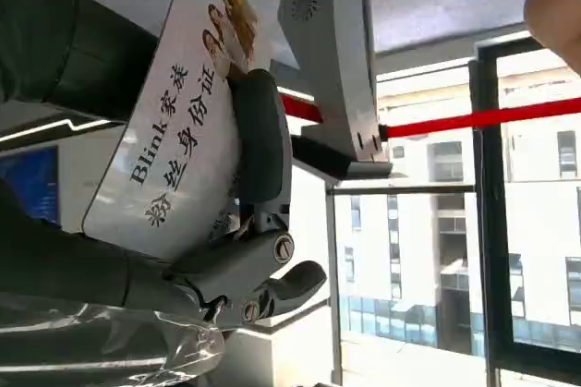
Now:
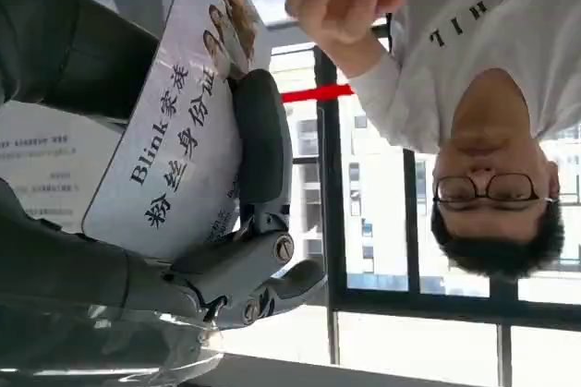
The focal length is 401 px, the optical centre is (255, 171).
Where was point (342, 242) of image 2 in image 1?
[505, 286]
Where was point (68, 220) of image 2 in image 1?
hidden
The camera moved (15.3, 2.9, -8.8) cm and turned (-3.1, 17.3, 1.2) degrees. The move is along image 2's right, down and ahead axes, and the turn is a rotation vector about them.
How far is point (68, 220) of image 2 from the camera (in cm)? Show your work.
Same point in image 1: hidden, so can't triangulate
Depth by eye: about 311.7 cm
